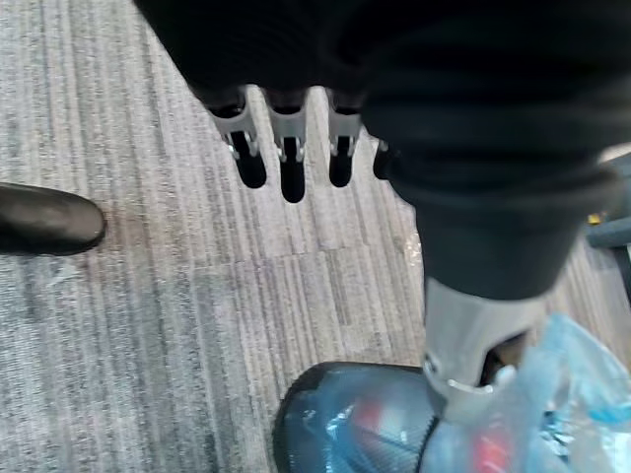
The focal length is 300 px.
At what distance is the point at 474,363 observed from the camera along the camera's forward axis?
3.00 inches

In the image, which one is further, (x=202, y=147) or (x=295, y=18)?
(x=202, y=147)

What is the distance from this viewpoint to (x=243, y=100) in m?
0.114

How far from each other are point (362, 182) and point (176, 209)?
328 millimetres

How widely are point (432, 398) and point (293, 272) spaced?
1.151ft

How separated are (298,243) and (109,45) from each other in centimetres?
34.0

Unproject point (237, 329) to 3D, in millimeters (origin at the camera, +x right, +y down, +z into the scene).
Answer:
(-110, 105, 374)

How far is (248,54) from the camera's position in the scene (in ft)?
0.207

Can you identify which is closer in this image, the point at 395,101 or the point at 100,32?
the point at 395,101

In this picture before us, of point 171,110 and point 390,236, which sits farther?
point 390,236

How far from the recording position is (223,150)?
1.371 ft

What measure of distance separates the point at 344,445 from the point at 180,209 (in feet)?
1.025

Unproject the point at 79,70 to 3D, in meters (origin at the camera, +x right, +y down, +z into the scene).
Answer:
(-0.282, -0.200, 0.341)

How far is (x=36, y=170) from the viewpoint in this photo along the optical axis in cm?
30.4

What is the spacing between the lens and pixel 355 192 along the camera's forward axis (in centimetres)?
54.9

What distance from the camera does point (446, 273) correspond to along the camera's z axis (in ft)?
0.218

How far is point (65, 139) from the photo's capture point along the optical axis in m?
0.321

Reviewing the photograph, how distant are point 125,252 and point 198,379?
0.163 metres

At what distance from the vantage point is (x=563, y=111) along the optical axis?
44 millimetres

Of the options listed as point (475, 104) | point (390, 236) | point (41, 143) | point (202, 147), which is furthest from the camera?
point (390, 236)

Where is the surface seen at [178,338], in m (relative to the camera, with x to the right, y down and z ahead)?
(-0.165, 0.105, 0.338)

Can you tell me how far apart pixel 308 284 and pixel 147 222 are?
0.222 metres

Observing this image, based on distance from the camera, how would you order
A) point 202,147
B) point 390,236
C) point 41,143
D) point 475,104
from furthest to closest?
point 390,236
point 202,147
point 41,143
point 475,104
